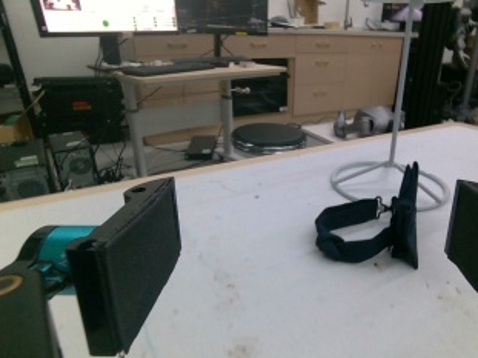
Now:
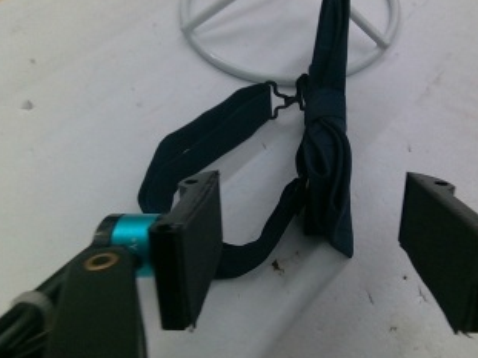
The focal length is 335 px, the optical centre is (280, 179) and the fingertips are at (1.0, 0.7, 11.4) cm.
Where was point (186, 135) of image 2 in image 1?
[335, 208]
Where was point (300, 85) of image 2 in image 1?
[393, 201]
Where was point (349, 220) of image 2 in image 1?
[416, 251]
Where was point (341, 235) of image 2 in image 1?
[412, 255]
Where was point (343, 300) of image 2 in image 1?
[411, 282]
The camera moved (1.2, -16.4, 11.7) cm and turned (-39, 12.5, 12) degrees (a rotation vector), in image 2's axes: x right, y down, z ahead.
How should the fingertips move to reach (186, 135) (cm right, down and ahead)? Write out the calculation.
Same point in image 1: (335, 208)
Lens distortion: small
With the camera's turn undone = (335, 208) rotated by (39, -12.5, -12) degrees = (240, -52)
Parallax in y = -52 − 135 = -187 px
Pixels from centre = -52 − 179 = -231 px
Depth = (focal length × move down − pixels from centre × move ahead) ÷ parallax = (335 × (-16.4) − (-231) × 11.7) ÷ (-187) = (-5494 − (-2702.7)) ÷ (-187) = -2791.3 ÷ (-187) = 14.9 cm
Right of the camera = (x − centre x) × depth ÷ focal length = (186 − 280) × 14.9 ÷ 335 = -4.2 cm
Down from the camera = (y − centre y) × depth ÷ focal length = (135 − 179) × 14.9 ÷ 335 = -2.0 cm
Offset = (right, down, depth) − fingertips = (-4.2, -2.0, 14.9) − (1.0, 0.7, 11.4) = (-5.2, -2.7, 3.5) cm
Is that point where the fingertips would close? no
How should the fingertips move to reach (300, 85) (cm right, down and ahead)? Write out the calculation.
Same point in image 1: (393, 201)
Lens distortion: small
With the camera's turn undone = (393, 201) rotated by (39, -12.5, -12) degrees = (305, -74)
Parallax in y = -74 − 85 = -159 px
Pixels from centre = -74 − 179 = -253 px
Depth = (focal length × move down − pixels from centre × move ahead) ÷ parallax = (335 × (-16.4) − (-253) × 11.7) ÷ (-159) = (-5494 − (-2960.1)) ÷ (-159) = -2533.9 ÷ (-159) = 15.9 cm
Right of the camera = (x − centre x) × depth ÷ focal length = (300 − 280) × 15.9 ÷ 335 = 0.9 cm
Down from the camera = (y − centre y) × depth ÷ focal length = (85 − 179) × 15.9 ÷ 335 = -4.5 cm
Offset = (right, down, depth) − fingertips = (0.9, -4.5, 15.9) − (1.0, 0.7, 11.4) = (-0.1, -5.2, 4.5) cm
Is that point where the fingertips would close? no
